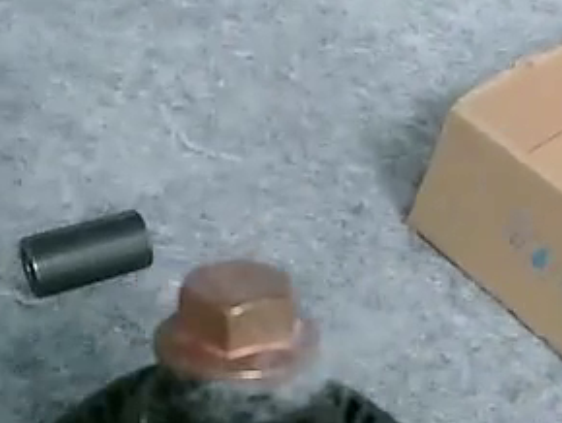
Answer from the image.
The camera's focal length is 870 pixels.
**Question:** camera to the bolt at pixel <233, 321> distance pls
In centimeters, please. Just the number.
**Answer:** 10.4

**Question:** Work out how far the surface at <256, 352> is from the camera's viewpoint. In centimeters, please. Just the number.
**Answer:** 10.7

**Question:** What's the distance from my viewpoint to the surface at <340, 177>, in centimeters? Just the number.
**Answer:** 30.1

**Question:** How distant is the surface at <309, 206> from the surface at <256, 352>, in centimeters? Just the number.
**Answer:** 18.3

**Question:** Using depth, how far is the bolt at pixel <233, 321> from the surface at <212, 214>, in centimeters? Just the number.
**Answer:** 17.4

**Question:** distance from camera to the surface at <111, 39>, in centimeters? Just the number.
**Answer:** 33.5

**Question:** Find the depth of the surface at <330, 152>. In centimeters, please. Just the number.
**Answer:** 31.0

